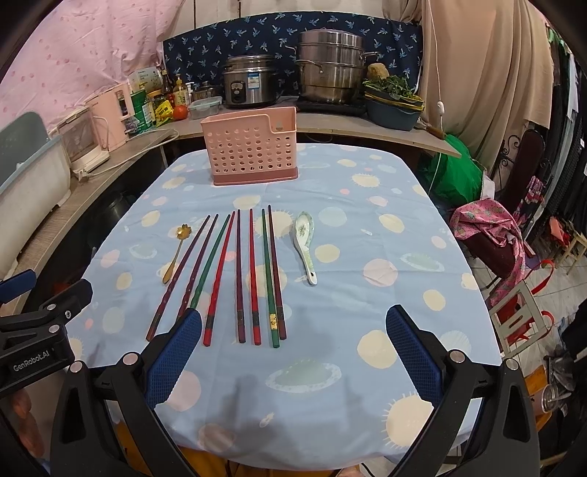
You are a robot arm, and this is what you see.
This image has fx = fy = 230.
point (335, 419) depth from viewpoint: 16.9 cm.
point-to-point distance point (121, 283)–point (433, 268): 48.0 cm.
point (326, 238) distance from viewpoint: 33.9 cm.
